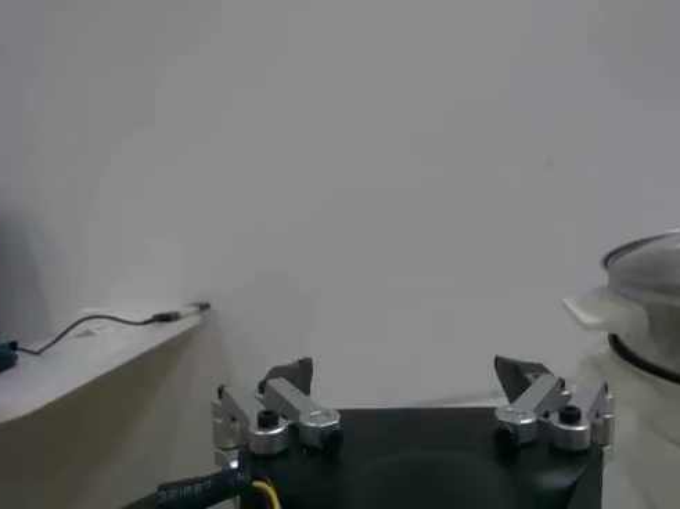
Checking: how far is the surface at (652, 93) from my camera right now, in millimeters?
588 mm
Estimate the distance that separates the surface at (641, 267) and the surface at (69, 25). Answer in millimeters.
863 mm
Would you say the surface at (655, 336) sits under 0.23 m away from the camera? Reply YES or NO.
NO
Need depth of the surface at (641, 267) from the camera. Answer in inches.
16.2 in
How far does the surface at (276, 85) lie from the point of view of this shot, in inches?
27.1 in
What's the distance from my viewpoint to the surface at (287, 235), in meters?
0.703 m
